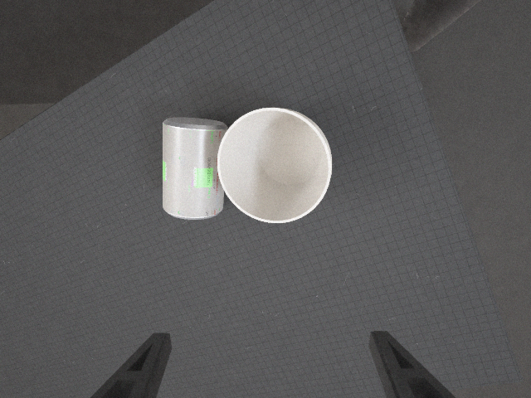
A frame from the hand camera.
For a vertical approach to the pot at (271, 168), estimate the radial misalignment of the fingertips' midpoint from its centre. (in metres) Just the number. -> 0.056
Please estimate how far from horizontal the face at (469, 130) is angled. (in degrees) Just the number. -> 0
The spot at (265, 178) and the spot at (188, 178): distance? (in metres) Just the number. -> 0.094
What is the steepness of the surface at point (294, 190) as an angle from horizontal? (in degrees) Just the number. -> 73
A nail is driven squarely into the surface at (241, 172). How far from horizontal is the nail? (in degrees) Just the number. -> 10
